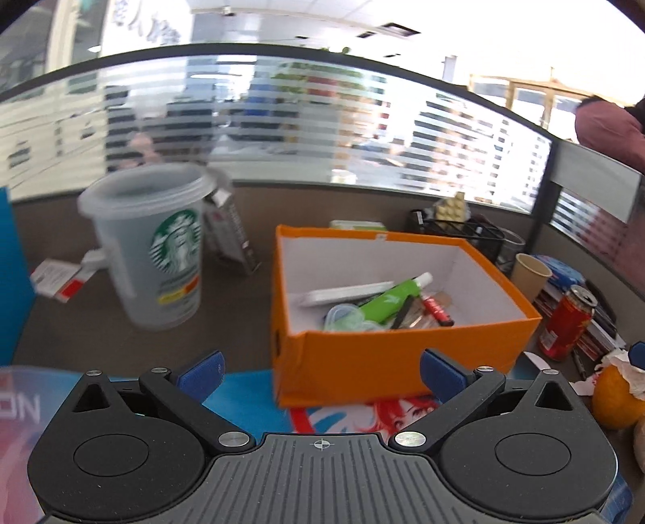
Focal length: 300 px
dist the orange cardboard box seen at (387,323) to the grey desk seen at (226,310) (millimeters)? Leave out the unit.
207

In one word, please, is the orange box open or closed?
Open

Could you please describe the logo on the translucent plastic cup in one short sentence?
It is a round green and white Starbucks logo.

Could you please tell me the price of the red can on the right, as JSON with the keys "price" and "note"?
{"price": null, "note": "The price of the can can't be told from the photo."}

